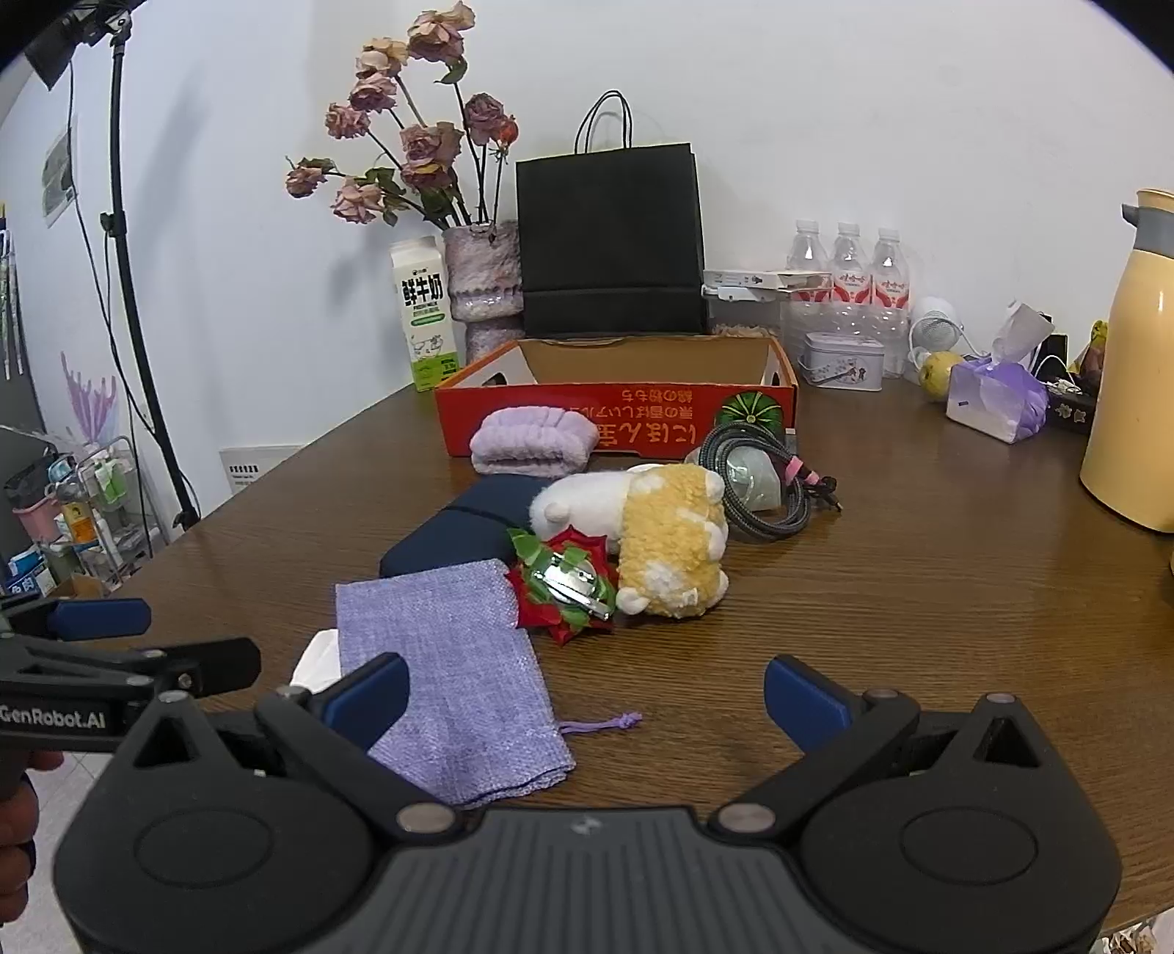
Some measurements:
If this photo were flipped top-to-bottom, would the lilac woven drawstring pouch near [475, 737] appear to the right or left of the white-and-yellow plush toy?
A) left B) right

A

In a frame centered on the white-and-yellow plush toy with image x pointing right, is the x coordinate of the lilac woven drawstring pouch negative or positive?
A) positive B) negative

B

